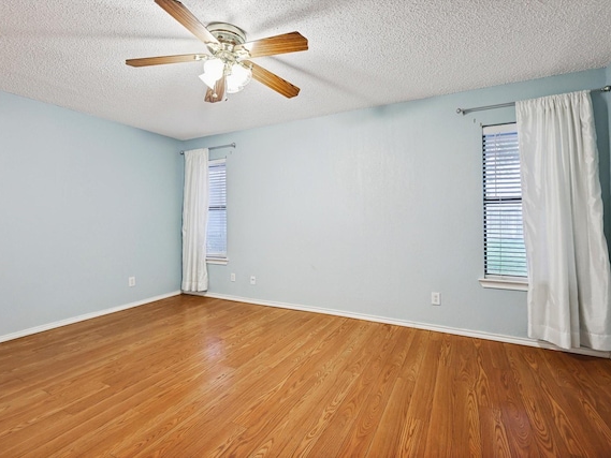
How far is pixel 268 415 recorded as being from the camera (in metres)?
1.73

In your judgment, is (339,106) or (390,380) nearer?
(390,380)

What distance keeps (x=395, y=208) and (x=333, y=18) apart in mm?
1955

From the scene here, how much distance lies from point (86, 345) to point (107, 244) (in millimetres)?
1429

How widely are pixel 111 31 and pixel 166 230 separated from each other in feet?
9.79

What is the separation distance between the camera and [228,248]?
4318 millimetres

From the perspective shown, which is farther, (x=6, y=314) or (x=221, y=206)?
(x=221, y=206)

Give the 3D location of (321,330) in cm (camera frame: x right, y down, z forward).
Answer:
(17, 108, 309)

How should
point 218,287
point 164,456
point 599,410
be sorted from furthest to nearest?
point 218,287, point 599,410, point 164,456

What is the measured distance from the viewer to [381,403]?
185cm

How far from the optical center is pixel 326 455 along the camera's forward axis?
1438 millimetres

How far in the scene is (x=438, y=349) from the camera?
263 cm

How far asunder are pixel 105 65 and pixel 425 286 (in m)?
3.59

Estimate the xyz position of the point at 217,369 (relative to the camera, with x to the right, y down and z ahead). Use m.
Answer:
(-0.69, 1.10, 2.28)

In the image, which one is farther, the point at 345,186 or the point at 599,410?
the point at 345,186

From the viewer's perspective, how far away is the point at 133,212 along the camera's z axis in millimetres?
4025

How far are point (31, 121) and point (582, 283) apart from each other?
5.40 metres

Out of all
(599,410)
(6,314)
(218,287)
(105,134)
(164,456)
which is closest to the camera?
(164,456)

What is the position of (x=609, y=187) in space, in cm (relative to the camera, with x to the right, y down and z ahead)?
(249, -34, 241)

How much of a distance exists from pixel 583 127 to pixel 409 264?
1847 mm

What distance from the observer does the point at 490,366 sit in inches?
90.6

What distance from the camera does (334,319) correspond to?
11.3 ft

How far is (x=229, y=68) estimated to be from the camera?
2.02 meters
